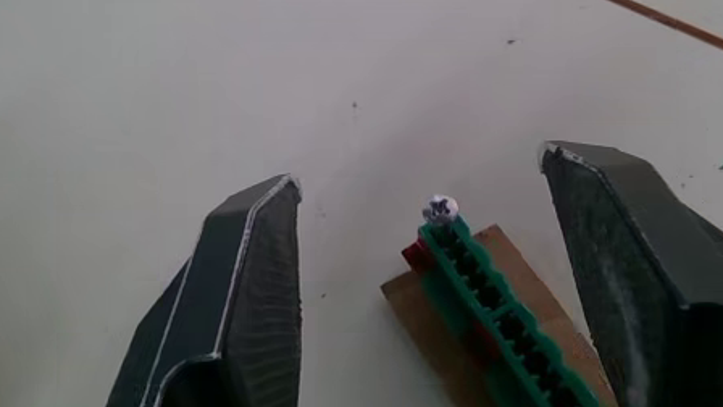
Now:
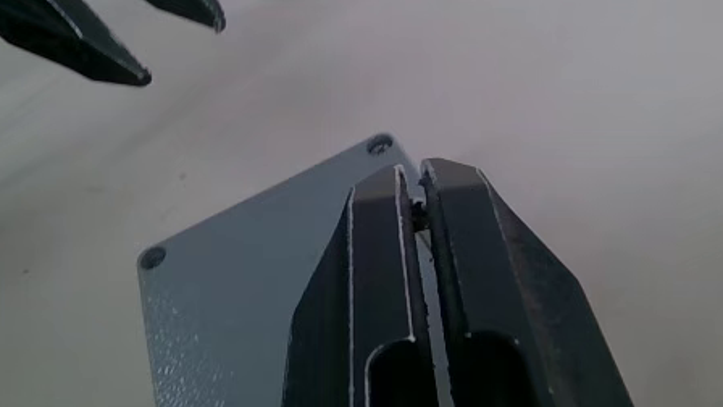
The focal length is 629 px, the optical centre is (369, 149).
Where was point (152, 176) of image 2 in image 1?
out of view
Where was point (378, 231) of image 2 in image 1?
on the gripper
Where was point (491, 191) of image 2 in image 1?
on the gripper
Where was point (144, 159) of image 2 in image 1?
out of view
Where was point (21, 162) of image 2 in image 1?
out of view
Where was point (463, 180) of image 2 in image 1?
on the gripper
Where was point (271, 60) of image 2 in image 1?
out of view
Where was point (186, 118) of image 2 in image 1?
out of view
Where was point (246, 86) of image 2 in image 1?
out of view
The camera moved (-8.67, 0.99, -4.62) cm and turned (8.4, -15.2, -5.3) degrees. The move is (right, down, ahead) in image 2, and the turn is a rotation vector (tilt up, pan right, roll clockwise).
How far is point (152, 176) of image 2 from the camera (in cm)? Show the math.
Match in image 1: out of view, so can't triangulate
Depth by eye ≈ 25.3 cm
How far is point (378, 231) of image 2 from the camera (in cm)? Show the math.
Match in image 1: it moves with the camera, so can't triangulate
Depth by eye ≈ 7.7 cm
